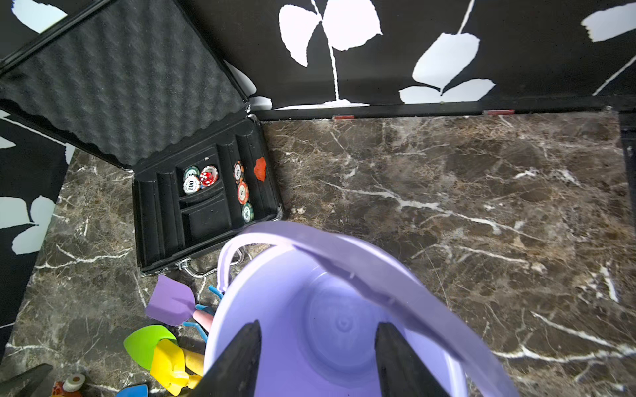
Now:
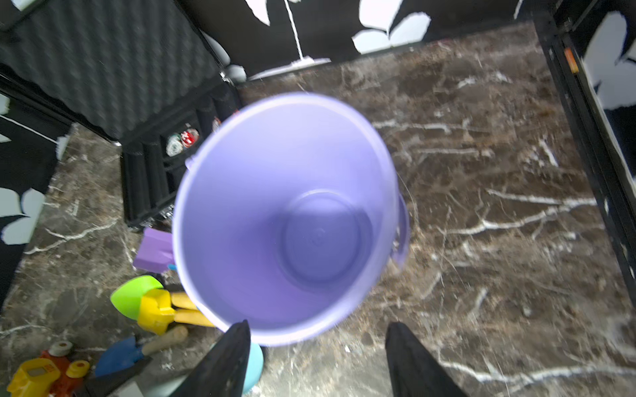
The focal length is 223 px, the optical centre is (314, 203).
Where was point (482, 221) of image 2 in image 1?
[522, 347]
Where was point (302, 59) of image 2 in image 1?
[338, 100]
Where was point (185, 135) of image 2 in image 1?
[204, 175]
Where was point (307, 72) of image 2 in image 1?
[342, 118]
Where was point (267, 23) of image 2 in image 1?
[305, 64]
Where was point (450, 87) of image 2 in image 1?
[506, 175]
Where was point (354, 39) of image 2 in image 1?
[401, 91]
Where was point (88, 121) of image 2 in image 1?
[100, 150]
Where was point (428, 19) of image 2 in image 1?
[492, 85]
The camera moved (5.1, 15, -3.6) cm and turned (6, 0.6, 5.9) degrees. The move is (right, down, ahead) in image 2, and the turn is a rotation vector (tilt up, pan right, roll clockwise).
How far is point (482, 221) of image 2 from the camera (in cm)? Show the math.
In image 1: (522, 347)
Lens distortion: small, but non-square pixels can throw off triangulation
Depth by eye ≈ 30.8 cm
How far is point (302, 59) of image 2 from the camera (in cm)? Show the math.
In image 1: (338, 100)
Lens distortion: small, but non-square pixels can throw off triangulation
Depth by eye ≈ 49.2 cm
